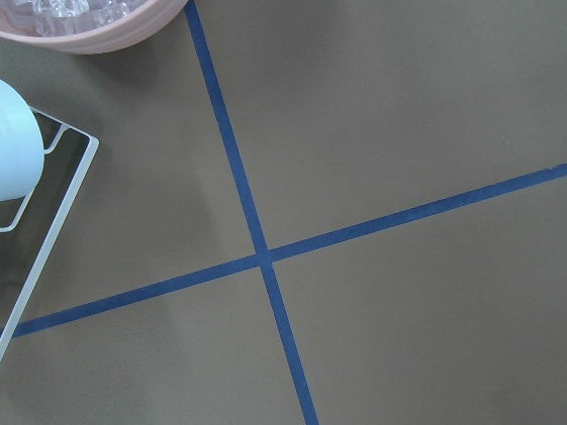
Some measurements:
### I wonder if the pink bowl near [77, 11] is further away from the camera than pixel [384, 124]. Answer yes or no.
No.

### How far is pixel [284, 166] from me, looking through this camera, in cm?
37.0 cm.

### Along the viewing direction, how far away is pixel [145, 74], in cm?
37.4 cm.

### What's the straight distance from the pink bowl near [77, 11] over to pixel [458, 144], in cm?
28.9 cm.

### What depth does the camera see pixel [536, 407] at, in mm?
359 mm.

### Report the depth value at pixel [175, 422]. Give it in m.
0.367 m.

